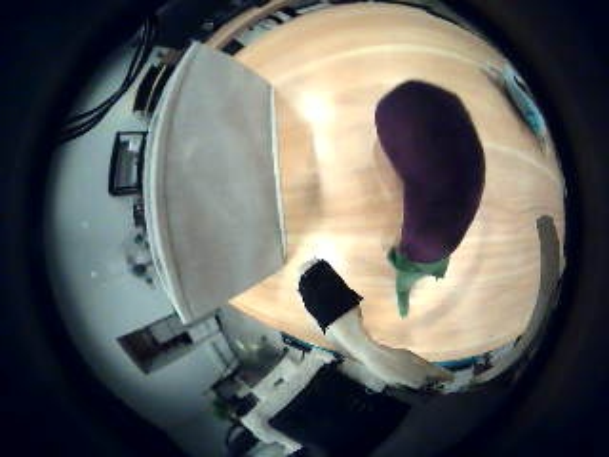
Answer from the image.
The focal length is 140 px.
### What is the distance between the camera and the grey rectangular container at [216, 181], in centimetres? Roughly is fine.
12

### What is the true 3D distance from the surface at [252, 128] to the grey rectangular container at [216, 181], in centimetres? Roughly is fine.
9

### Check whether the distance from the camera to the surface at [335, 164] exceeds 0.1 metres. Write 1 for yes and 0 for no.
1

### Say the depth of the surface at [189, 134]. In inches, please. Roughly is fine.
4

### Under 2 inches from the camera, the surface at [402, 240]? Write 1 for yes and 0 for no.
0

